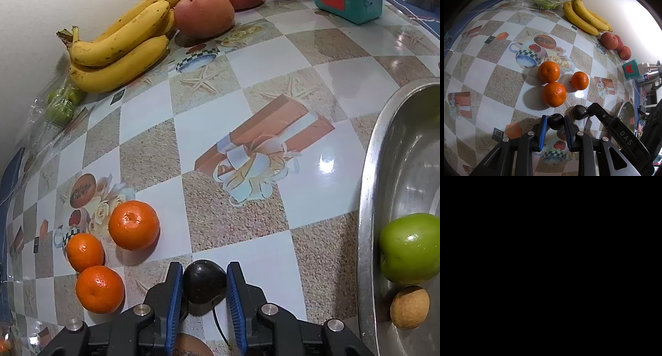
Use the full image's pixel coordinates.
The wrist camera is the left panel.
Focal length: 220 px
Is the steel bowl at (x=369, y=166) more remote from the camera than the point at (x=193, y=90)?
No
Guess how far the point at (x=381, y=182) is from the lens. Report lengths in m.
Roughly 0.091m
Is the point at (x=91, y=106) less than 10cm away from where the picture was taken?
No
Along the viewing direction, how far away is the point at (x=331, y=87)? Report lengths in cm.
Roughly 14.9cm
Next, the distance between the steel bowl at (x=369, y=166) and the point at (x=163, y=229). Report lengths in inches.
Roughly 5.6in
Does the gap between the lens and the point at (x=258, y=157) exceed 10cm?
Yes
